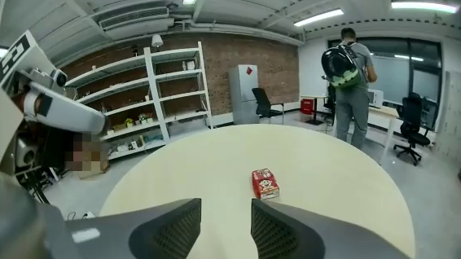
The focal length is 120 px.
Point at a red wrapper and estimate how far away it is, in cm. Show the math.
Location: (263, 180)
Edges: (253, 186), (276, 181)
Size in pixels = sqrt((276 - 253)^2 + (186 - 181)^2) = 24 px
Physical size: about 6.0 cm
Distance from the camera = focal length * physical size / size in pixels = 120 * 6.0 / 24 = 30.0 cm
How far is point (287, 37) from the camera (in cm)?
293.5
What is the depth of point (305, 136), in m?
0.572
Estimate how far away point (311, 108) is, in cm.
366.1
